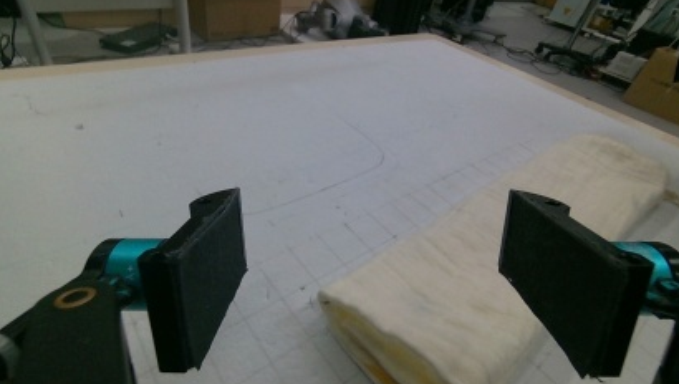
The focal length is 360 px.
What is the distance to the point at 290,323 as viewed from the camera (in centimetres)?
16.3

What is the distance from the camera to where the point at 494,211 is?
217 mm

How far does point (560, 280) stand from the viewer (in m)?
0.078

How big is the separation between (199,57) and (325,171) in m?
0.227

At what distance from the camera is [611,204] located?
24.0cm

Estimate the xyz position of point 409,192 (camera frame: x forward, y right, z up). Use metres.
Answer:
(0.253, 0.049, -0.001)

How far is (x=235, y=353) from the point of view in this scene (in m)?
0.149

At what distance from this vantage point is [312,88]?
36.2 cm

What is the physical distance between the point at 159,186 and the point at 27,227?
66mm

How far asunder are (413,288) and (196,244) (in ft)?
0.376

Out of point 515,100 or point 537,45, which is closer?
point 515,100

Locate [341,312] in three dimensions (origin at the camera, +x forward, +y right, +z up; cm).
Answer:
(15.2, 0.1, -5.1)

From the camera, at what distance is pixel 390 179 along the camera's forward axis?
262 millimetres

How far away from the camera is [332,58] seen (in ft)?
1.436

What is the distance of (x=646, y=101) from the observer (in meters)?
2.453

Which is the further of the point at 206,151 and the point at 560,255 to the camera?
the point at 206,151

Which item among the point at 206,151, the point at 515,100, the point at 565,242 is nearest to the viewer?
the point at 565,242

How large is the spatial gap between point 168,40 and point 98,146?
2.118 m

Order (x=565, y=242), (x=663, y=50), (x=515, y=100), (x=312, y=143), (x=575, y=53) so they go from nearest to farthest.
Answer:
(x=565, y=242) → (x=312, y=143) → (x=515, y=100) → (x=663, y=50) → (x=575, y=53)

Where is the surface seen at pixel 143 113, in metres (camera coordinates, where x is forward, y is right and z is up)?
(0.279, -0.153, 0.061)

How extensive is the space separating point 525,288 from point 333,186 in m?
0.166

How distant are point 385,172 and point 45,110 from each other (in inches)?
10.03
